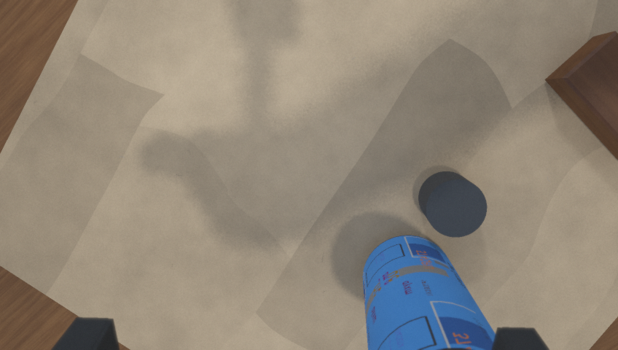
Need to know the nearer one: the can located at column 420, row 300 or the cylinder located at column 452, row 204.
The can.
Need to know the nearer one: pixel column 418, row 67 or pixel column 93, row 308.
Pixel column 418, row 67.
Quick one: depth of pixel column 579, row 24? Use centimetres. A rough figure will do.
25cm.
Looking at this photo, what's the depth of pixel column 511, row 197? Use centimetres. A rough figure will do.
27cm.
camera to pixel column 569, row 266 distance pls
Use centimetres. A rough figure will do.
27cm.
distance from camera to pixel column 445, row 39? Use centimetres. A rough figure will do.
26cm.
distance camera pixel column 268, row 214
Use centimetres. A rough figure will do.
28cm.
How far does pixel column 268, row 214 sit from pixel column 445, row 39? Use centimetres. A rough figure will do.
14cm.
